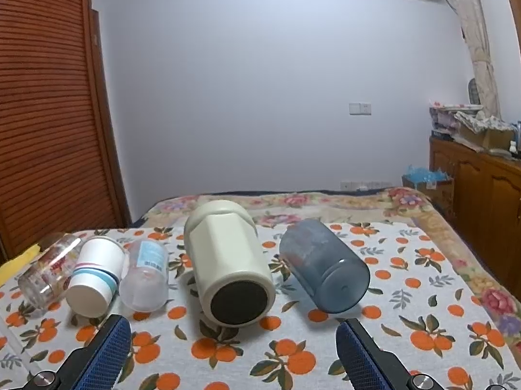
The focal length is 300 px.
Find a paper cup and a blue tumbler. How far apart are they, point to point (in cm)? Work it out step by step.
Paper cup: pixel (95, 276), depth ≈ 30.0 cm
Blue tumbler: pixel (326, 271), depth ≈ 26.4 cm
Difference in the image plane ≈ 23.8 cm
Depth difference = 30.0 - 26.4 = 3.6 cm
Total distance = √(difference in the image plane² + depth difference²) = √(23.8² + 3.6²) = 24.1 cm
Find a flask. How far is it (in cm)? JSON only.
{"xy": [229, 264], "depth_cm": 25.7}
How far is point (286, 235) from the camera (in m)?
0.338
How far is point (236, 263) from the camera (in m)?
0.258
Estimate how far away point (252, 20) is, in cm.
174.2
